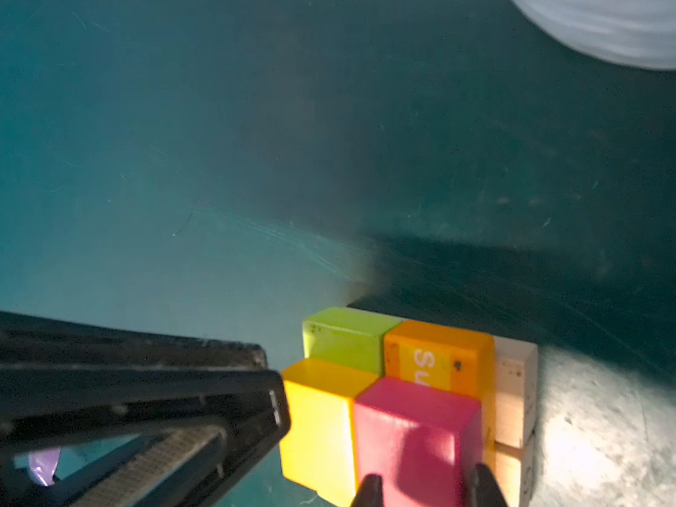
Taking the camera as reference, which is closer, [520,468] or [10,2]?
[520,468]

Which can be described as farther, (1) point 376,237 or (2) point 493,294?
(1) point 376,237

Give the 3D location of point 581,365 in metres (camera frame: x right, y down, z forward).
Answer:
(0.069, 0.029, 0.104)

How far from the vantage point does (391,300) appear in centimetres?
14.4

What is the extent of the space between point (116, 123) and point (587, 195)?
24.1 centimetres

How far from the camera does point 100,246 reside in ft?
0.943

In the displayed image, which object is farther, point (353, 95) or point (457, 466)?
point (353, 95)

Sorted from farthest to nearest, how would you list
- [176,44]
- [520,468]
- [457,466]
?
[176,44] > [520,468] > [457,466]

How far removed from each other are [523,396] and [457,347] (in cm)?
2.5

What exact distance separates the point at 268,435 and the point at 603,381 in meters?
0.092

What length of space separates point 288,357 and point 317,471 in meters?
0.071

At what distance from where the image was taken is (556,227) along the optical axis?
4.05 inches

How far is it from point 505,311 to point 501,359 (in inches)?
0.69

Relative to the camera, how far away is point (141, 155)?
9.29 inches

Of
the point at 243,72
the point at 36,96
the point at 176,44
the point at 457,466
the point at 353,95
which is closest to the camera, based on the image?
the point at 457,466

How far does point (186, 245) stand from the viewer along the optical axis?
0.224m

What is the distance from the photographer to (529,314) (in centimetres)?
11.1

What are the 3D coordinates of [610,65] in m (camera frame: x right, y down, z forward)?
(0.066, -0.043, 0.089)

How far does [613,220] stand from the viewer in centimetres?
9.3

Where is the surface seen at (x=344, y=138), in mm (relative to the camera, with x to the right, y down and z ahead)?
(4, -38, 146)

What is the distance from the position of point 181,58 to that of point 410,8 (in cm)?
11.9

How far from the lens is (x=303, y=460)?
122 millimetres

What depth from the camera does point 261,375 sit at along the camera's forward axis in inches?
4.35
